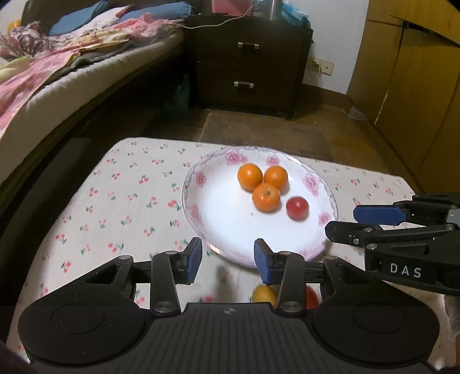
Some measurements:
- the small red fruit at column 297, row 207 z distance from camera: 24.1 cm
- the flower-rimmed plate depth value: 26.2 cm
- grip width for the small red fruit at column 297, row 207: 2.8 cm
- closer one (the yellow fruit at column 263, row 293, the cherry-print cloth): the yellow fruit
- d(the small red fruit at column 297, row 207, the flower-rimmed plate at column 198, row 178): 12.4 cm
